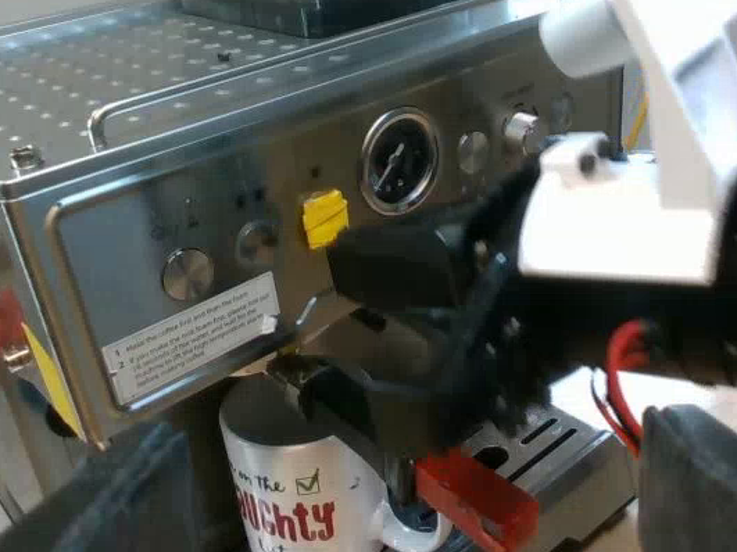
How far does the camera sit from the espresso machine at (147, 118)? I need it in meters.
I'd estimate 0.293 meters.

Measure the espresso machine at (147, 118) to the mug at (293, 519), straight line. I need it in meters.
Best guess: 0.228 meters.

Would you say the mug at (293, 519) or point (264, 215) is farther from the camera?
The mug at (293, 519).

